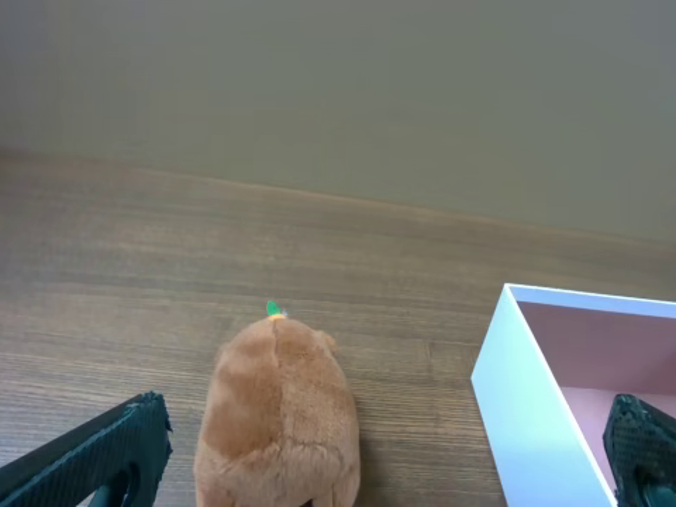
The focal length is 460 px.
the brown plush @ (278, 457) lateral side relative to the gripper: left
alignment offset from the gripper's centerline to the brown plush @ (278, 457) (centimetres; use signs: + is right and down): -5.0, 10.0
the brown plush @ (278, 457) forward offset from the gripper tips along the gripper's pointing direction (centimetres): 7.4
